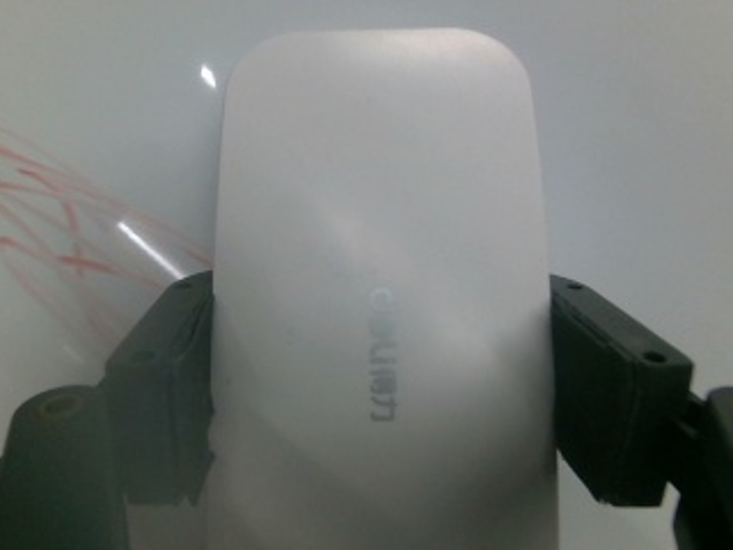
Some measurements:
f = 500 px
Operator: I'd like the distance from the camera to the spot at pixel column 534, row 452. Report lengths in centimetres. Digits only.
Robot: 8.4
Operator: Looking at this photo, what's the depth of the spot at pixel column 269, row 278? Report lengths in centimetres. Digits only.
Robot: 8.4
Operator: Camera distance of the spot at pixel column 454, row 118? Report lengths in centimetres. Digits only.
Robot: 9.3
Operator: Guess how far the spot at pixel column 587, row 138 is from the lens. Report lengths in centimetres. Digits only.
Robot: 14.2
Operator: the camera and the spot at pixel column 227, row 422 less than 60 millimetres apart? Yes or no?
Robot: No.
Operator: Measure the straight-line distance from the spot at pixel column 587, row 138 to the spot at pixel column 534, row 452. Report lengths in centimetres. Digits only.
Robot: 9.4
